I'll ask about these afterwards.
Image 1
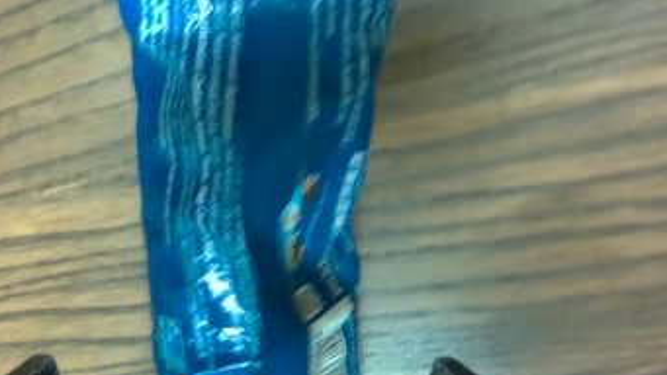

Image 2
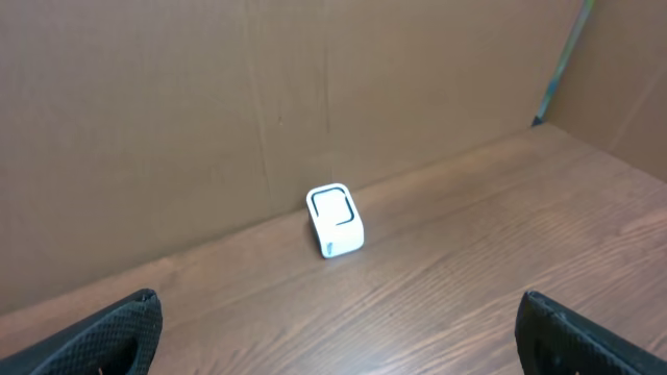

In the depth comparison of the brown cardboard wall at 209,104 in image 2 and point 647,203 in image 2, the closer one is the brown cardboard wall at 209,104 in image 2.
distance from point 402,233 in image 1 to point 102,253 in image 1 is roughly 79mm
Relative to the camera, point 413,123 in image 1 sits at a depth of 155mm.
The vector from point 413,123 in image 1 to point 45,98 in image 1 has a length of 92mm.
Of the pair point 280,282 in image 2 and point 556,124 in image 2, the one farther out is point 556,124 in image 2.
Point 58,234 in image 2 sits 589mm from the camera.
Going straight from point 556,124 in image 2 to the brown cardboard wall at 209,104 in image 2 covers 1013mm.
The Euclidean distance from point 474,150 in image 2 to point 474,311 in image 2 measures 506mm.
